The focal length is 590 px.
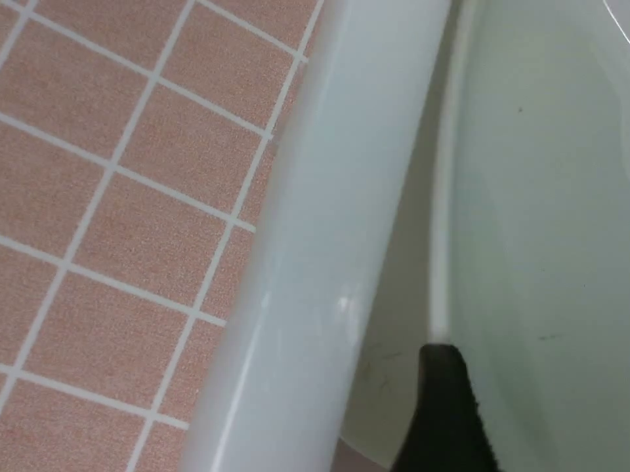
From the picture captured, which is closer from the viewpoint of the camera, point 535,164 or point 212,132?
point 212,132

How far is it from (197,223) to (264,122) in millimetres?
51

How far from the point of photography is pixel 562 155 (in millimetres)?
297

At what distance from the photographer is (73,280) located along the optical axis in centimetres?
21.4

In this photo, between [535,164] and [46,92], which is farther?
[535,164]

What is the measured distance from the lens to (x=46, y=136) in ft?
0.710

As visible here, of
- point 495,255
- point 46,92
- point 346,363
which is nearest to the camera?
point 346,363

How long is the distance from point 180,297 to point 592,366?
0.634 feet

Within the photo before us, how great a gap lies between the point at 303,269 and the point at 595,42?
11.12 inches

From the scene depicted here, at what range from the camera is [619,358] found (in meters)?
0.283

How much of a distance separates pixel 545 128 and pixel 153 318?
0.208m

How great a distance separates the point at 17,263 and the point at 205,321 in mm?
67

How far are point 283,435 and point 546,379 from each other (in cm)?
20.6

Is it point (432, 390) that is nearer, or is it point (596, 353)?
point (432, 390)

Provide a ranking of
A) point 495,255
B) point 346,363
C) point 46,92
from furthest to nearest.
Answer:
1. point 495,255
2. point 46,92
3. point 346,363

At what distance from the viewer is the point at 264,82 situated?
248mm

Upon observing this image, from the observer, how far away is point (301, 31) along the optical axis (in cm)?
25.6

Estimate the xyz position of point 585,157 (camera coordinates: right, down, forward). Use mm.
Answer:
(140, -41, 302)

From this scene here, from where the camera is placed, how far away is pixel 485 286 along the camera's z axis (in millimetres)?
265

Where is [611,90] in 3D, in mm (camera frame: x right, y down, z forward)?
(158, -78, 310)

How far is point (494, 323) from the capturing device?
0.852 ft

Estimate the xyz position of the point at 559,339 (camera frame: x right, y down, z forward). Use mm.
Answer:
(115, 49, 273)

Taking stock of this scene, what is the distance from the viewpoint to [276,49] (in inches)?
9.87
